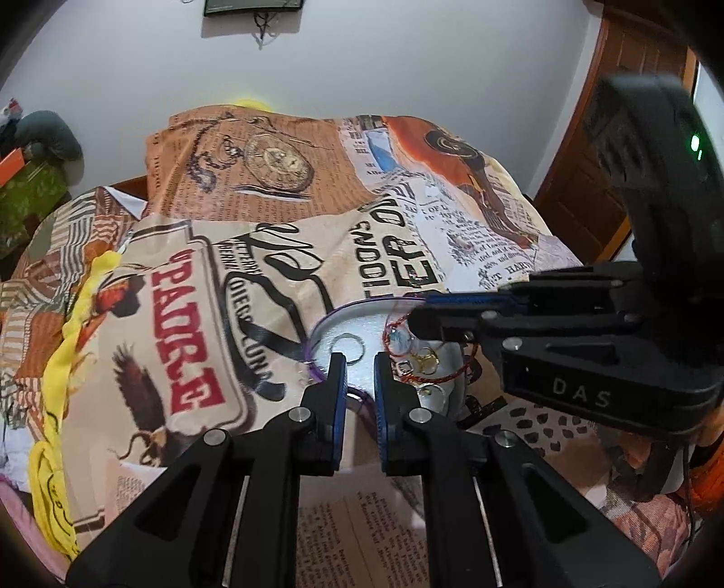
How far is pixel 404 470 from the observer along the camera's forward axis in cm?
6.7

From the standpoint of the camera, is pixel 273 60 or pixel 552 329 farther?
pixel 273 60

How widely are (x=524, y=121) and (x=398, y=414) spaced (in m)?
2.071

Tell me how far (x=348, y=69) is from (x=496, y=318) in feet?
4.388

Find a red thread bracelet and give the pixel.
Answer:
[454, 371]

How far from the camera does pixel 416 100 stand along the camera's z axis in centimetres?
116.7

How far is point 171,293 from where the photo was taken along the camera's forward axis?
0.171m

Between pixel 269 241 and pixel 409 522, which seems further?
pixel 269 241

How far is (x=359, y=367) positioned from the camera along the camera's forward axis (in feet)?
0.542

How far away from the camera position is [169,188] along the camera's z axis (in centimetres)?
30.0

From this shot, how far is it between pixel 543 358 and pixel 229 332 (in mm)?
180

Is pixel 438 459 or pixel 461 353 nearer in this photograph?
pixel 438 459

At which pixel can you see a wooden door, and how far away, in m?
[577, 181], 1.425 m

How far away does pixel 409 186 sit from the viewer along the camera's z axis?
0.361m

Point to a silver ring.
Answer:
(348, 348)

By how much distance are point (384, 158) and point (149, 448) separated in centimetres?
63.5

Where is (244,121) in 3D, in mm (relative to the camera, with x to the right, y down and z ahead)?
(-210, -300, 393)

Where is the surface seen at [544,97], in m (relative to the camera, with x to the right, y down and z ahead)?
(1.248, -1.332, 1.247)

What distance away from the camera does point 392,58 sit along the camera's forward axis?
3.146ft

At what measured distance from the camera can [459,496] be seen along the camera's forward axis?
4.7 centimetres
